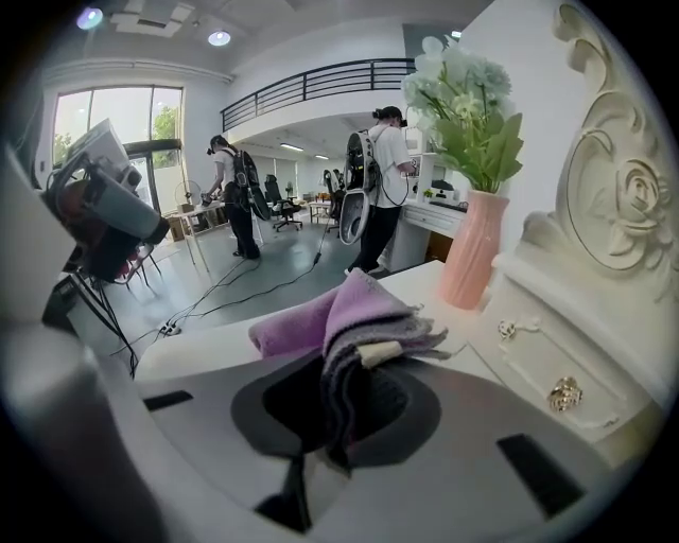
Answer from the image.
Tell which is farther away: point (309, 158) or point (428, 198).
point (309, 158)
Tell which is farther away: point (446, 227) or point (380, 262).
point (380, 262)
Tell which is farther away: point (421, 283) or point (296, 160).
point (296, 160)
